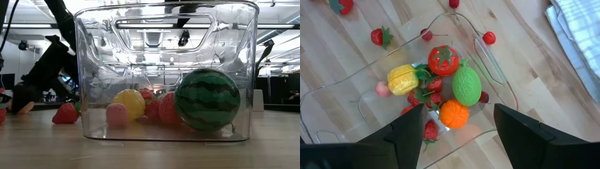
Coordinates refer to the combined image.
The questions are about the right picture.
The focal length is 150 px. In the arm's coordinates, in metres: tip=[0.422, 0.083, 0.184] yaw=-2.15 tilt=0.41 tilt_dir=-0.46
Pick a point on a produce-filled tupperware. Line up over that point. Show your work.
Produce-filled tupperware: pixel (490, 53)
Where the gripper would land: (460, 99)
Gap right in the image ≈ 0.062 m
Gap up in the image ≈ 0.087 m
Image right, in the arm's axes = (cos(yaw), sin(yaw)) = (cos(-2.15), sin(-2.15)) = (-0.547, -0.837)
Image up, in the arm's axes = (-sin(yaw), cos(yaw)) = (0.837, -0.547)
Move = gap right × image right + gap up × image up = 0.062 × (-0.547, -0.837) + 0.087 × (0.837, -0.547) = (0.039, -0.099) m
Goal = tip + move = (0.422, 0.083) + (0.039, -0.099) = (0.461, -0.016) m
Length of the move = √(0.039² + (-0.099)²) = 0.106 m
Already lined up (within 0.02 m)? 0.106 ≥ 0.02, so no
